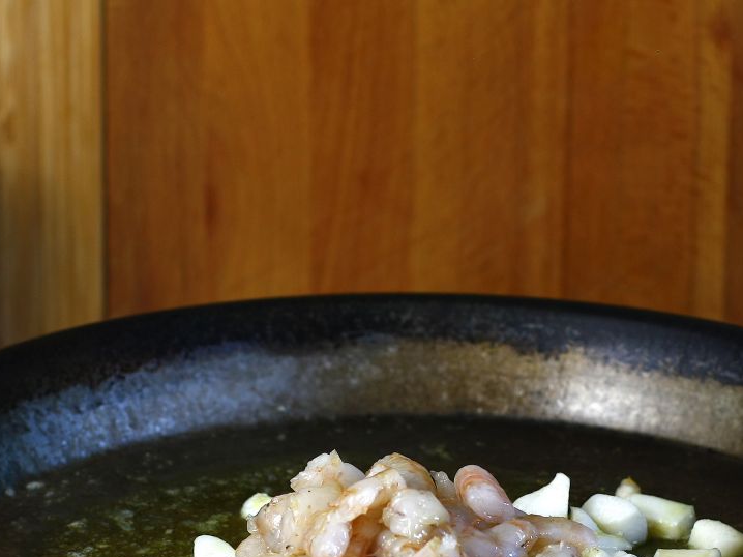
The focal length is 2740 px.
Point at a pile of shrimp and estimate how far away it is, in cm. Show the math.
Location: (404, 549)
Edges: (239, 546), (595, 546)
Apparent size = 595 − 239 = 356 px
True size ≈ 10.6 cm
Depth = focal length × true size ÷ apparent size = 2740 × 10.6 ÷ 356 = 81.6 cm
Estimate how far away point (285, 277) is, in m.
1.088
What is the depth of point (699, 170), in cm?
105.0
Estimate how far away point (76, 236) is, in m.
1.096
